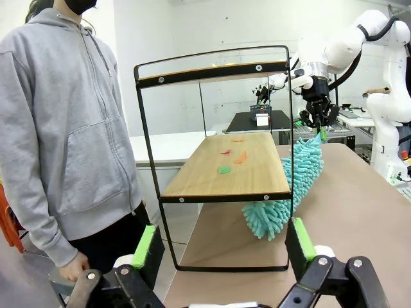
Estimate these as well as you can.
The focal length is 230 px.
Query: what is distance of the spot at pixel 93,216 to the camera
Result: Somewhere near 19.8 inches.
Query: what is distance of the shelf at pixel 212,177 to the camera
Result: Somewhere near 15.8 inches.
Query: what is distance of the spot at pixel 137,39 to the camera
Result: Somewhere near 78.7 inches.
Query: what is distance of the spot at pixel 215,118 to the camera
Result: Somewhere near 136.2 inches.
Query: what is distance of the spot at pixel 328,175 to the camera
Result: Somewhere near 27.7 inches.
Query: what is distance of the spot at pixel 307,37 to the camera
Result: Somewhere near 23.1 inches.
